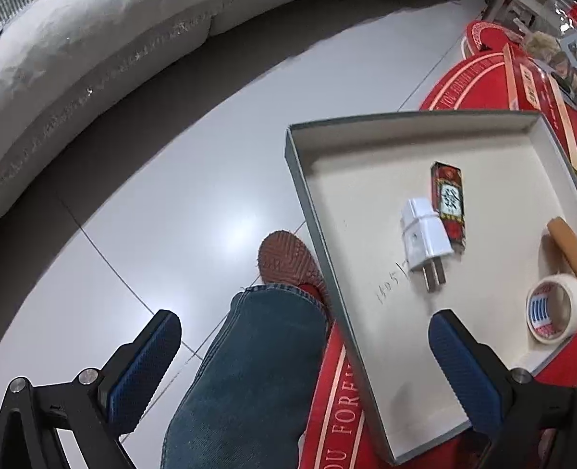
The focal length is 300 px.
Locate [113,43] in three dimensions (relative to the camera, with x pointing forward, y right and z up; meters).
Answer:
(0.435, -0.370, 0.389)

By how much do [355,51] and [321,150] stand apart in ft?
3.319

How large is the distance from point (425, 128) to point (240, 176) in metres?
0.556

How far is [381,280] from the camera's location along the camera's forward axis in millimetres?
177

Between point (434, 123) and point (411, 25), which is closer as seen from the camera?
point (434, 123)

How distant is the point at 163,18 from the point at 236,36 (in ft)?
1.628

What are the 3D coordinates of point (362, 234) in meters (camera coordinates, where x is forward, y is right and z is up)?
(0.186, 0.048, 0.000)

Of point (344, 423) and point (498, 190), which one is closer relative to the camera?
point (344, 423)

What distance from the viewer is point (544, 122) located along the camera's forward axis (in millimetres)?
209

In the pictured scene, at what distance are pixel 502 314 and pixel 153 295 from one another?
2.039 ft

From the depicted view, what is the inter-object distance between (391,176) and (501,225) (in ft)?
0.349

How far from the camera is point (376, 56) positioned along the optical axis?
3.137 feet

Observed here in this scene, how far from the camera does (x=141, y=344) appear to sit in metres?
0.082

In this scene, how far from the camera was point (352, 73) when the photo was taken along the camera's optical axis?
894mm

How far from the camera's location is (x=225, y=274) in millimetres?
621

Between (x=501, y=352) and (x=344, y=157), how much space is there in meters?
0.189

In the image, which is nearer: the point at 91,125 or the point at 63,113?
the point at 63,113

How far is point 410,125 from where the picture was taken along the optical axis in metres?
0.195

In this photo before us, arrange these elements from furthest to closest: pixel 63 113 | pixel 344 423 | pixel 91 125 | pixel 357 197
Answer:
pixel 91 125, pixel 63 113, pixel 357 197, pixel 344 423

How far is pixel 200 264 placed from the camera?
0.624 m

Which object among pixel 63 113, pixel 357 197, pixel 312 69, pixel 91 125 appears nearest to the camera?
pixel 357 197

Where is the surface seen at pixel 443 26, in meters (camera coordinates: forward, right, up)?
(1.188, 0.856, 1.174)

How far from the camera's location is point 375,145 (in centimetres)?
20.6
